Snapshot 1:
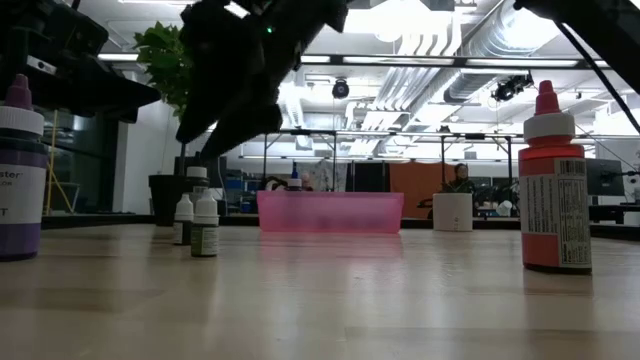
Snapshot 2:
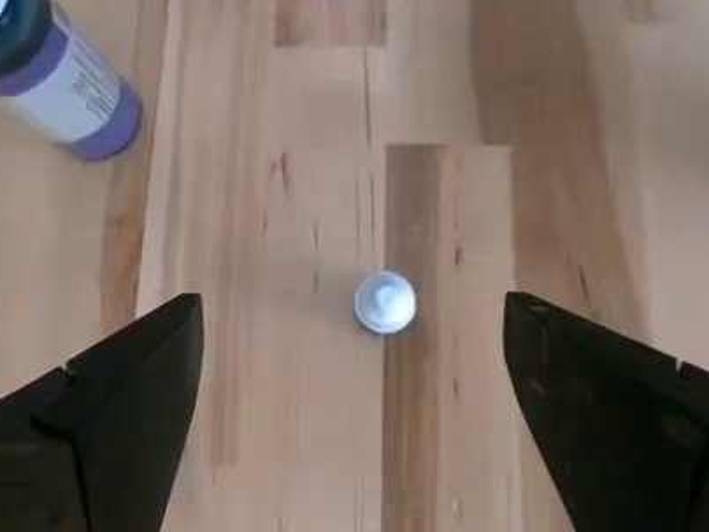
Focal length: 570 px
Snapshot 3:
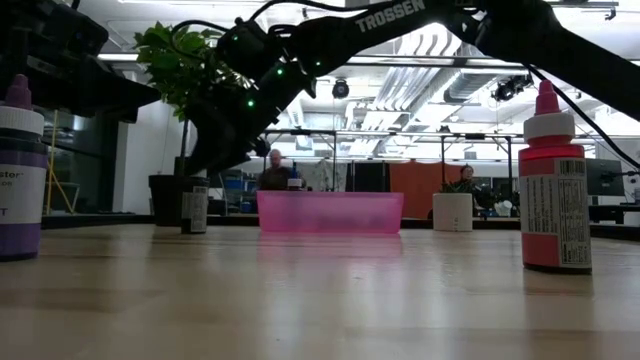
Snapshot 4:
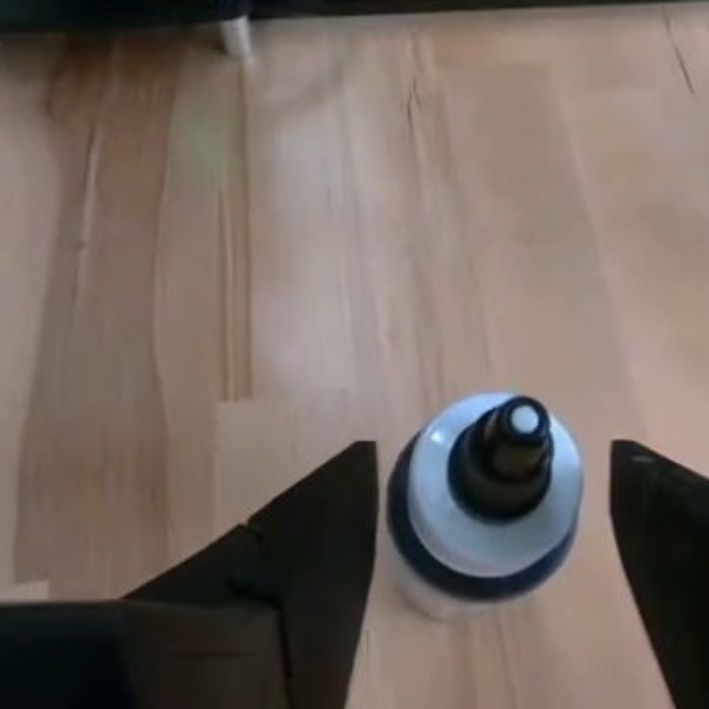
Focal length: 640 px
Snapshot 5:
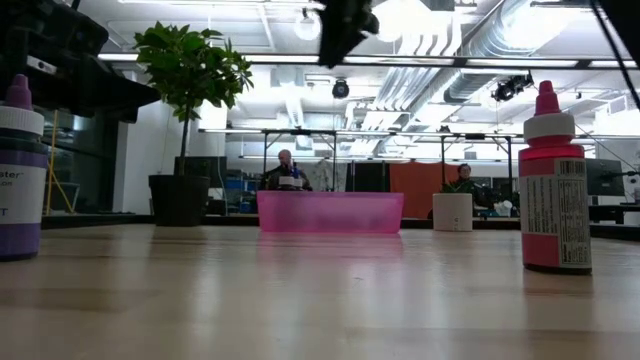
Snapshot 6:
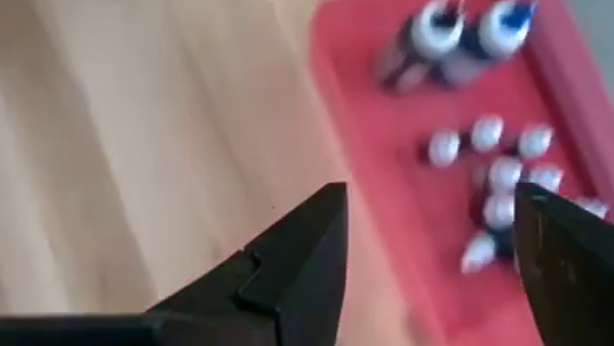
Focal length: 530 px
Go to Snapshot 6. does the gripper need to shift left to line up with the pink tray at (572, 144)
No.

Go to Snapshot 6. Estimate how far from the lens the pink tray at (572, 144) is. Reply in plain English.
0.418 metres from the camera.

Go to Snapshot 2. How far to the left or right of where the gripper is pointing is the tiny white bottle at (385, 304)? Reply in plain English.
0.011 metres right, roughly.

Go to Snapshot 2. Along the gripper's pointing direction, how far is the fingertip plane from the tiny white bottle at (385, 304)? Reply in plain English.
0.043 metres ahead.

